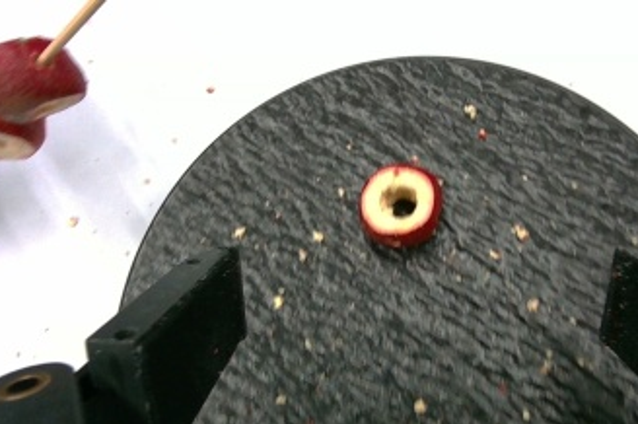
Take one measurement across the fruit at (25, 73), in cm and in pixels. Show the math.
Real span ≈ 2.4 cm
Endpoints: (17, 39), (37, 118)
Span in the image = √((37 - 17)² + (118 - 39)²) = 81 px
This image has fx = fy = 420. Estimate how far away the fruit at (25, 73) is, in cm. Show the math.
Depth = focal length × real span / span in the image = 420 × 2.4 / 81 = 12.4 cm
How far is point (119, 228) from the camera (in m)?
0.197
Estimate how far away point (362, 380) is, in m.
0.149
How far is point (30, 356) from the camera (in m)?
0.183
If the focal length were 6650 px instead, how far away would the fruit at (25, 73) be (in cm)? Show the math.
Depth = focal length × real span / span in the image = 6650 × 2.4 / 81 = 197.0 cm
